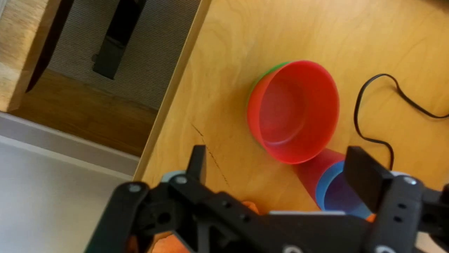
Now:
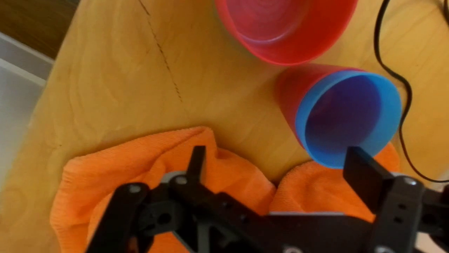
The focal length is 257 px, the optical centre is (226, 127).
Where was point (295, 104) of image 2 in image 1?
[312, 185]
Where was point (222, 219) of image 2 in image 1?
on the gripper
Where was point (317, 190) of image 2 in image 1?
hidden
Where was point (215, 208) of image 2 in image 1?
on the gripper
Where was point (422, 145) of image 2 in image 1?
hidden
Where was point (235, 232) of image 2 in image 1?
on the gripper
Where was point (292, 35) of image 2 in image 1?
[299, 133]
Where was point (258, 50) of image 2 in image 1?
[281, 153]
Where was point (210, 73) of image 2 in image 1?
[246, 164]
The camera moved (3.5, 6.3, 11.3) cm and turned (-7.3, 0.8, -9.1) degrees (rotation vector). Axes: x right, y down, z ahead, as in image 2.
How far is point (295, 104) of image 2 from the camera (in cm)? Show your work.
Match in image 1: (312, 185)
Lens distortion: small
Without the rotation = (312, 185) rotated by (7.3, -0.8, 9.1) degrees = (299, 163)
Parallax in y = 163 - 104 = 59 px
Pixels from centre = 163 - 127 = 36 px
Depth = (focal length · move down - pixels from centre · move ahead) / parallax = (257 · 6.3 - 36 · 11.3) / 59 = (1619.1 - 406.8) / 59 = 1212.3 / 59 = 20.5 cm
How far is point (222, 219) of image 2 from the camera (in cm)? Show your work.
Match in image 1: it moves with the camera, so can't triangulate
Depth by eye ≈ 8.3 cm
